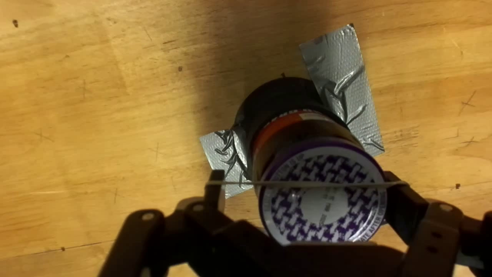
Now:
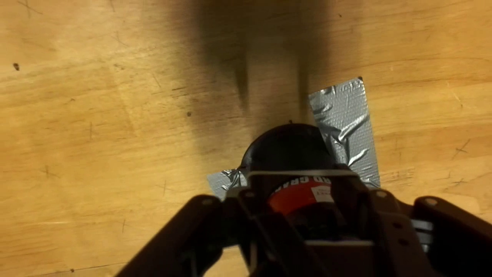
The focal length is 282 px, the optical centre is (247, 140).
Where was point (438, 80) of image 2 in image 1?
[433, 25]
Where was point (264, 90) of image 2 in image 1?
[254, 41]
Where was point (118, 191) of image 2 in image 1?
[110, 156]
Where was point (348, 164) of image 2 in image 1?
[346, 122]
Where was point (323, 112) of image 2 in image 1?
[315, 64]
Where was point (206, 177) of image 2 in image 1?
[199, 138]
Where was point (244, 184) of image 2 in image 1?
[238, 146]
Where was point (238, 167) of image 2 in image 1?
[231, 126]
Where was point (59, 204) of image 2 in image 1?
[52, 171]
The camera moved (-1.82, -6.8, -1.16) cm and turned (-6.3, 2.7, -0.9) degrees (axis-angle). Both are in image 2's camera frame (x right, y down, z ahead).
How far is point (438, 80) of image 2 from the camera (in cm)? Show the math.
Same point in image 1: (433, 25)
Lens distortion: small
Without the rotation = (433, 25) rotated by (6.3, -2.7, 0.9) degrees = (425, -6)
Disparity in y = -6 - 80 = -86 px
Pixels from centre = -6 - 140 = -146 px
Depth = (focal length · move down - pixels from centre · move ahead) / disparity = (282 · (-6.8) - (-146) · (-1.16)) / (-86) = (-1917.6 - 169.36) / (-86) = -2086.96 / (-86) = 24.3 cm
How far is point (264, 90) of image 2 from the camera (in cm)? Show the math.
Same point in image 1: (254, 41)
Lens distortion: small
Without the rotation = (254, 41) rotated by (6.3, -2.7, 0.9) degrees = (243, 5)
Disparity in y = 5 - 90 = -85 px
Pixels from centre = 5 - 140 = -135 px
Depth = (focal length · move down - pixels from centre · move ahead) / disparity = (282 · (-6.8) - (-135) · (-1.16)) / (-85) = (-1917.6 - 156.6) / (-85) = -2074.2 / (-85) = 24.4 cm
